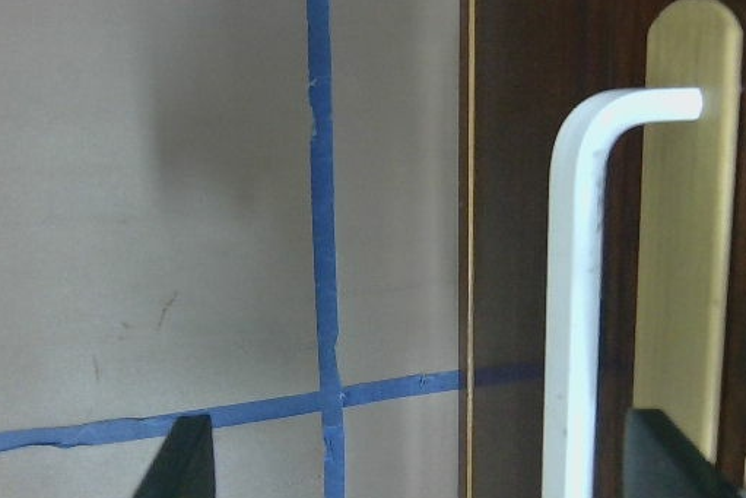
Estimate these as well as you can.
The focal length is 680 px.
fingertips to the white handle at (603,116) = Right 4 cm / up 7 cm / back 0 cm
